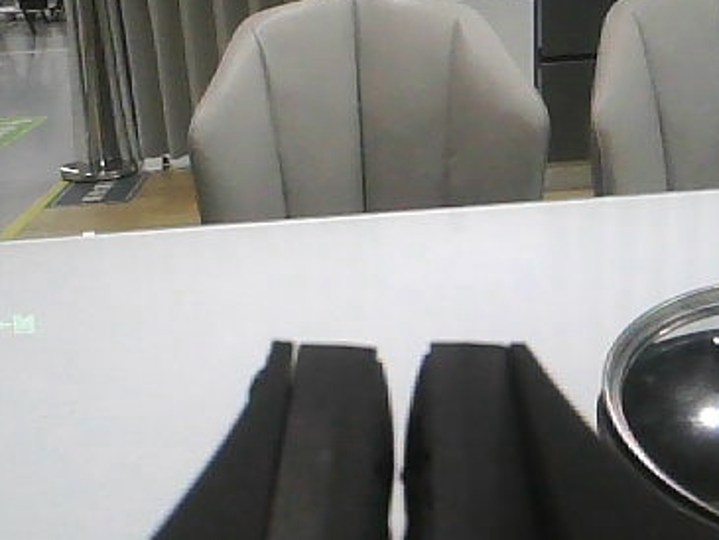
How far into the scene is pixel (261, 245), counting from the camera? Measure in metres. Answer in JSON. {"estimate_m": 0.833}
Let me know the depth of pixel (694, 531). Measure in metres. Answer in JSON. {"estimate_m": 0.086}
From where the camera stands, is pixel (674, 158) or pixel (560, 430) closer? Answer in JSON. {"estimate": "pixel (560, 430)"}
Work out how much farther pixel (507, 138) lies from the camera than pixel (418, 503) does. Measure in metres. Answer in JSON. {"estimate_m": 1.177}
